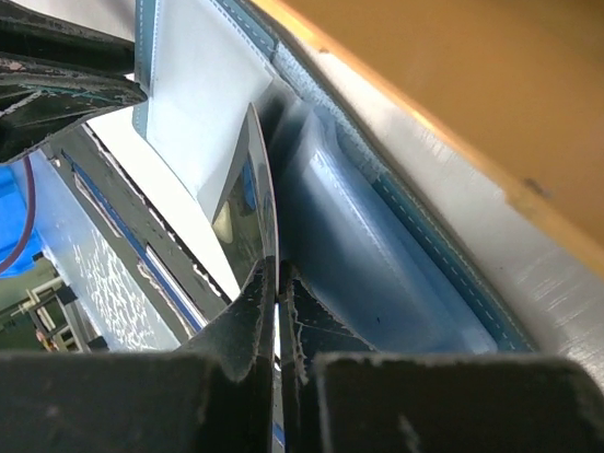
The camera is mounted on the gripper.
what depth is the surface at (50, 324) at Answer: Approximately 424.6 cm.
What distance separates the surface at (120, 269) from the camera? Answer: Approximately 39.0 cm.
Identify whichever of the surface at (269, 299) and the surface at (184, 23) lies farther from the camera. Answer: The surface at (184, 23).
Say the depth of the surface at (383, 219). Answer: Approximately 11.4 cm.
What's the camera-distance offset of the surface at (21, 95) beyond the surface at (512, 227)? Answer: Approximately 7.3 cm.
